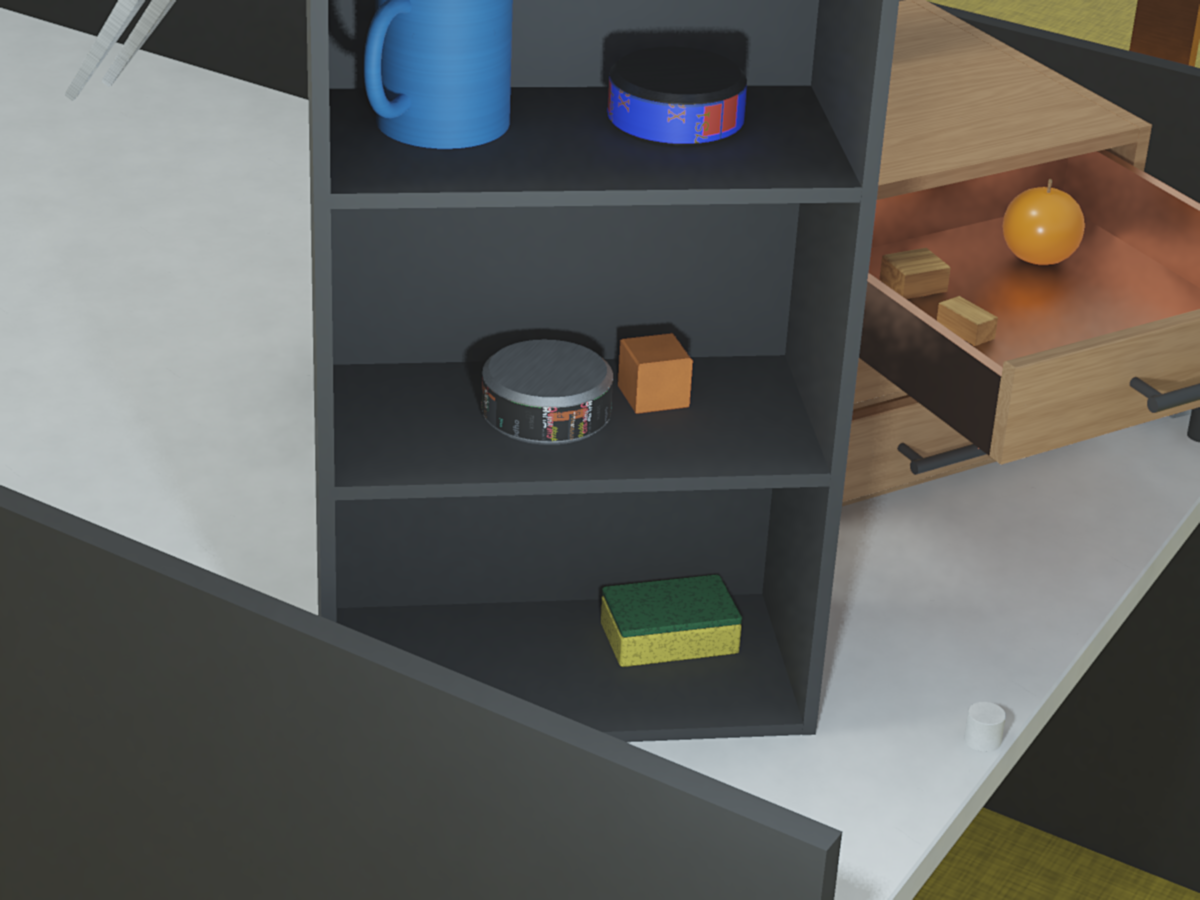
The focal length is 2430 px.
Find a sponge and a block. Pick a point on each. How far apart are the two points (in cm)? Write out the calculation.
Sponge: pixel (670, 620), depth ≈ 169.8 cm
Block: pixel (967, 320), depth ≈ 174.3 cm
Gap across the image ≈ 30.1 cm
Depth gap = 174.3 − 169.8 = 4.5 cm
Total distance = √(gap across the image² + depth gap²) = √(30.1² + 4.5²) = 30.4 cm
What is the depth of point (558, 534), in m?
1.738
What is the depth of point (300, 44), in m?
2.725
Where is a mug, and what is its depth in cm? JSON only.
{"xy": [440, 70], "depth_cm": 144.4}
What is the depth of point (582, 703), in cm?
166.4
